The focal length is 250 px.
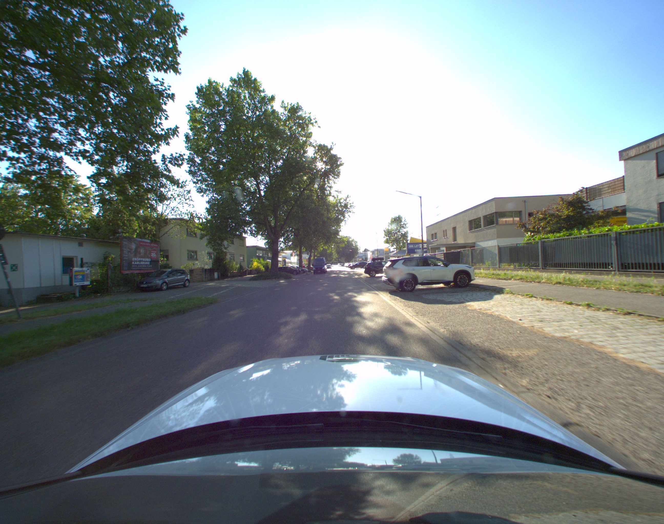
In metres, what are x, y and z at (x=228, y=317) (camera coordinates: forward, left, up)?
(6.92, 3.01, -1.56)

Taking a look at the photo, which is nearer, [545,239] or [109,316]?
[109,316]

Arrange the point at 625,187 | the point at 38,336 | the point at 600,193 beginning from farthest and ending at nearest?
the point at 600,193, the point at 625,187, the point at 38,336

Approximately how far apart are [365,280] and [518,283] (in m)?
11.3

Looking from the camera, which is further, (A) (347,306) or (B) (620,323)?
(A) (347,306)

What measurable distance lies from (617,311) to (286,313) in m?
7.88

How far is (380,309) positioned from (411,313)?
1.03 meters

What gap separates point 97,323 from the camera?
5.83 metres

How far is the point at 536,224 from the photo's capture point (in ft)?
55.2

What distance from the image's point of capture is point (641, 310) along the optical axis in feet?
17.6

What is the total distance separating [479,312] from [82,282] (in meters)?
22.7

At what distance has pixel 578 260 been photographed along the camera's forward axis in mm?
13409

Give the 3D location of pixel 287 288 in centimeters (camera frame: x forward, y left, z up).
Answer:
(1514, 299, -170)

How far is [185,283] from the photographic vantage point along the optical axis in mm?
20809

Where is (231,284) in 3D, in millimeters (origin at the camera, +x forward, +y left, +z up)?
(20988, 8892, -1999)

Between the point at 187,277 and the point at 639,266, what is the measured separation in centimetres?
2821

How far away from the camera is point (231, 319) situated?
255 inches

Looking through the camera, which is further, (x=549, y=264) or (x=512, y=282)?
(x=549, y=264)

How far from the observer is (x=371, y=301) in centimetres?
900

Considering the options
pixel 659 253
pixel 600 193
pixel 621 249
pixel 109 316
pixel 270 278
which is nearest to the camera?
pixel 109 316

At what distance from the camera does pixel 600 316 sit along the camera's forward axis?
5244 millimetres

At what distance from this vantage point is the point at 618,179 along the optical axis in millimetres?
17463

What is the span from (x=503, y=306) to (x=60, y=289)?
75.2 feet
